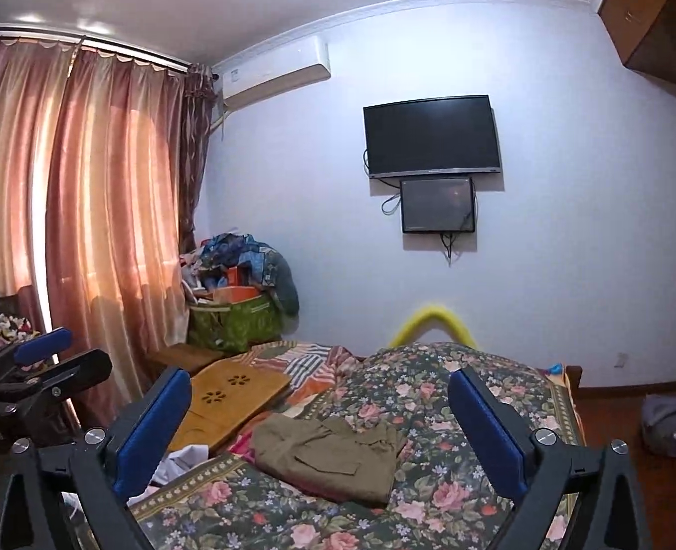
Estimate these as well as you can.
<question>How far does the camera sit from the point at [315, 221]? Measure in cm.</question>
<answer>around 191.4 cm</answer>
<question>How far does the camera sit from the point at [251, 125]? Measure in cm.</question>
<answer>around 202.3 cm</answer>
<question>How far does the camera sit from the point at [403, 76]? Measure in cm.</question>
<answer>around 154.0 cm</answer>
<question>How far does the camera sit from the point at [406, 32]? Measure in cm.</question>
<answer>around 146.6 cm</answer>
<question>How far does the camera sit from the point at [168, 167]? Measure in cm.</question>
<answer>around 183.9 cm</answer>
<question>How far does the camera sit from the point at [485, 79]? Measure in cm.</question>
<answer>around 135.0 cm</answer>
